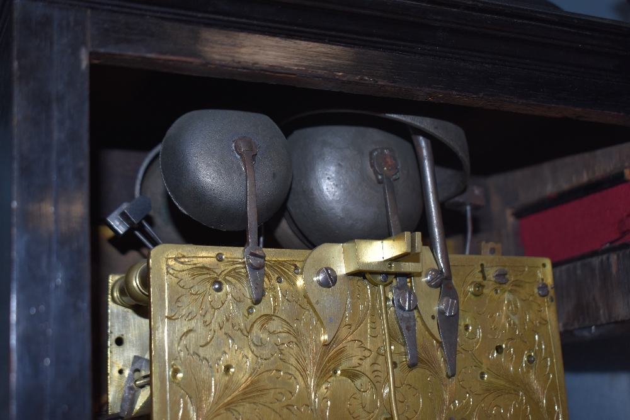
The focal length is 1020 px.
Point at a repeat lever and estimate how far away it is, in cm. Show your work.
Pixel: (402, 286)
Endpoints: (381, 148), (413, 366)
Apparent size = √((413 - 381)² + (366 - 148)²) = 220 px
Physical size ≈ 8.2 cm
Depth = focal length · physical size / apparent size = 1020 · 8.2 / 220 = 38.0 cm
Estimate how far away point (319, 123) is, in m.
0.41
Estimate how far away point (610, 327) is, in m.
0.44
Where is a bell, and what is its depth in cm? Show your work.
Pixel: (351, 179)
Endpoints: (274, 230), (463, 134)
Apparent size = √((463 - 274)² + (230 - 134)²) = 212 px
Physical size ≈ 8.3 cm
Depth = focal length · physical size / apparent size = 1020 · 8.3 / 212 = 39.9 cm
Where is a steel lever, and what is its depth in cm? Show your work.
Pixel: (440, 255)
Endpoints: (419, 134), (453, 374)
Apparent size = √((453 - 419)² + (374 - 134)²) = 242 px
Physical size ≈ 9.3 cm
Depth = focal length · physical size / apparent size = 1020 · 9.3 / 242 = 39.2 cm
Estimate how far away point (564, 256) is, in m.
0.48
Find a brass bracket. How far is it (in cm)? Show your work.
Pixel: (373, 269)
Endpoints: (303, 283), (436, 266)
Apparent size = √((436 - 303)² + (283 - 266)²) = 134 px
Physical size ≈ 4.8 cm
Depth = focal length · physical size / apparent size = 1020 · 4.8 / 134 = 36.5 cm
